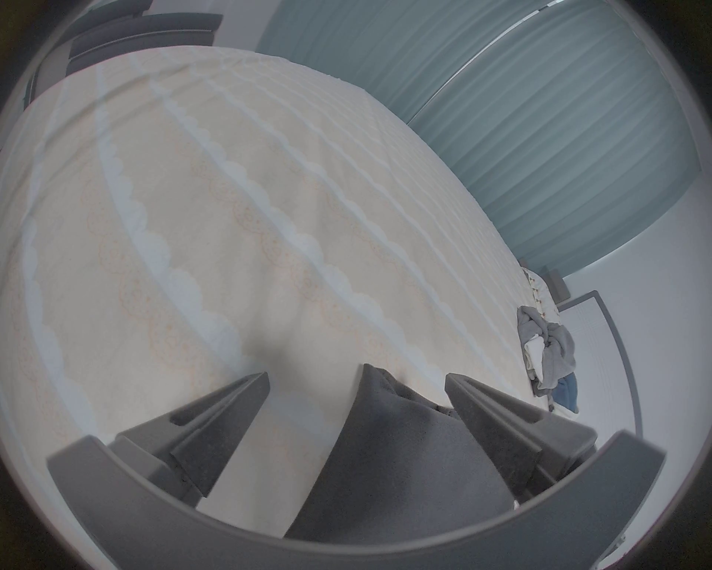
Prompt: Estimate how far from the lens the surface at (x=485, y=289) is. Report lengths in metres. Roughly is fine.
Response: 0.31m

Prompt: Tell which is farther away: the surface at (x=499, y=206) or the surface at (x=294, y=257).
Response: The surface at (x=499, y=206)

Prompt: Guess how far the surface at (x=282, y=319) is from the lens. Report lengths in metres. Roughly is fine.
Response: 0.10m

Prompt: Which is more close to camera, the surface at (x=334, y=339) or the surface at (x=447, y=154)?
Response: The surface at (x=334, y=339)

